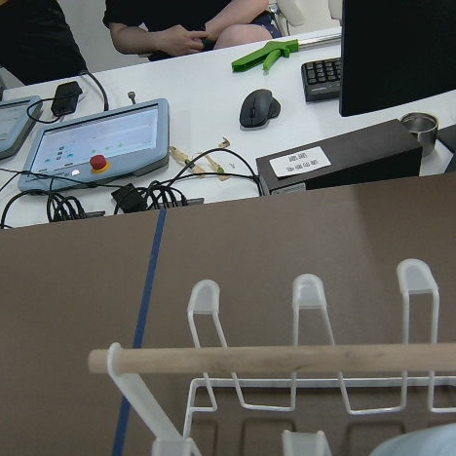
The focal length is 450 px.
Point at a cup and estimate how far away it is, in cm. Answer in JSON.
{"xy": [421, 124], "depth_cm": 71.2}
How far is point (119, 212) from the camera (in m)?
0.780
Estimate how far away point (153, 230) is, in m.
0.579
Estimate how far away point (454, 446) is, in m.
0.201
